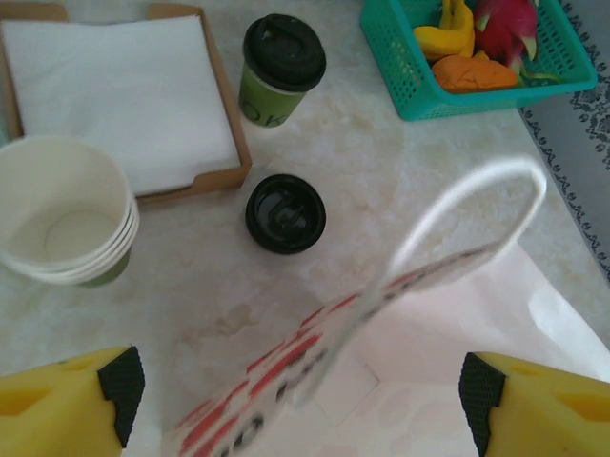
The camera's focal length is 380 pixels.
<question>How wide is the loose black lid near x=285, y=213, for grasping purposes (inches)?</question>
<answer>3.5 inches.</answer>
